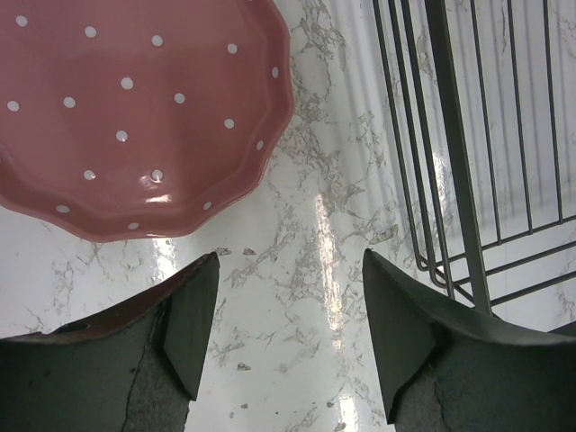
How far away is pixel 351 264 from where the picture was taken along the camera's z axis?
0.273 m

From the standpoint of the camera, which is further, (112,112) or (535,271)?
(535,271)

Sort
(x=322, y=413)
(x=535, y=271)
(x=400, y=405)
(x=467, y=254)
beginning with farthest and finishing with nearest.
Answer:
(x=535, y=271), (x=322, y=413), (x=467, y=254), (x=400, y=405)

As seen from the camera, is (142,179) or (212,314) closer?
(212,314)

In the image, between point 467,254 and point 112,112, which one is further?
point 112,112

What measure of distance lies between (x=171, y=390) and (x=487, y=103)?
0.969 ft

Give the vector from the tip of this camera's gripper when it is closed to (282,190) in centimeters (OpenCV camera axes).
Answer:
(-0.6, -3.8, 10.2)

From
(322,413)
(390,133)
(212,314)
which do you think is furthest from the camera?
(322,413)

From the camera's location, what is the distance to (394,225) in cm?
27.6

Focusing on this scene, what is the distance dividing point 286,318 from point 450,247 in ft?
0.481

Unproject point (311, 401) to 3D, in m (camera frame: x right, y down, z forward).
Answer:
(0.015, 0.150, 0.285)

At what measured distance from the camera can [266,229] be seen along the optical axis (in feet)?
0.832

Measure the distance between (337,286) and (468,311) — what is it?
0.191 meters

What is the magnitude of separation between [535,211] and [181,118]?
30.0 centimetres

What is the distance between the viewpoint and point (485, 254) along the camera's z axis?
0.300 metres

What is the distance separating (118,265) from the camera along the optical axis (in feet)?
0.770

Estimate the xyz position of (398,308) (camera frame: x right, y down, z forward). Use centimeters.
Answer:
(3.0, 2.6, 10.0)

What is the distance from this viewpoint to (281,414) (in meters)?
0.281

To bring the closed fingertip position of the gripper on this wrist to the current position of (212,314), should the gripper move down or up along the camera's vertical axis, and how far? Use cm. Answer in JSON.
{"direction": "down", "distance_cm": 1.9}

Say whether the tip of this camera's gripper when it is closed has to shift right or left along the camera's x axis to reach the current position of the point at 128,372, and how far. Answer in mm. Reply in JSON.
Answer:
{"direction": "left", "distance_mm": 31}

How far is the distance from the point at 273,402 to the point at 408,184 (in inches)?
7.96

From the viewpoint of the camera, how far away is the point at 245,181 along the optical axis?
225 mm

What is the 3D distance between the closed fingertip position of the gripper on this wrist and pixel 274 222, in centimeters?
10.6

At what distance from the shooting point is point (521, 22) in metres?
0.272

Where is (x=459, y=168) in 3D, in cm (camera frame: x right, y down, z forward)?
(7.2, -2.1, 15.3)

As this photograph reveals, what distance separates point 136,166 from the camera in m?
0.219

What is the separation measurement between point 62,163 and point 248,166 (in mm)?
111
